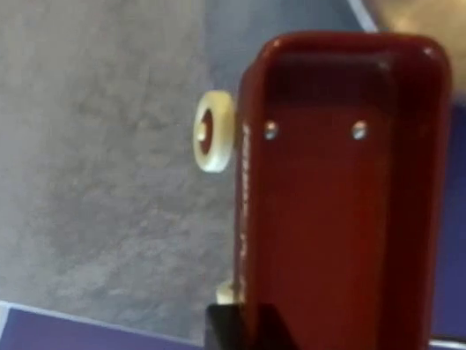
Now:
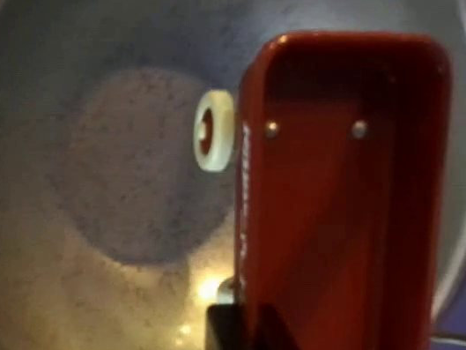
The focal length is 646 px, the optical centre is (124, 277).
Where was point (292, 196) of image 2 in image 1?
moved
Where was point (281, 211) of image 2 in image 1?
moved
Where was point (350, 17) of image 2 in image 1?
out of view
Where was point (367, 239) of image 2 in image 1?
moved
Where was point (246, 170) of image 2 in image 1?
moved
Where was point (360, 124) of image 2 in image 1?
moved
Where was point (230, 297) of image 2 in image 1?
on the gripper
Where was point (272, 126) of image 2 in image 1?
moved
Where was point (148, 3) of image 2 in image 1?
out of view
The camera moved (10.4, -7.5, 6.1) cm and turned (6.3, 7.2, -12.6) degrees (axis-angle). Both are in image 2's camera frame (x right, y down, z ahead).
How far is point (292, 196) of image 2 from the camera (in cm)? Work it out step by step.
In image 1: it moved, so can't triangulate
Depth ≈ 17.0 cm
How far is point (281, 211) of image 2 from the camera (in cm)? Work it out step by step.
In image 1: it moved, so can't triangulate
Depth ≈ 17.1 cm
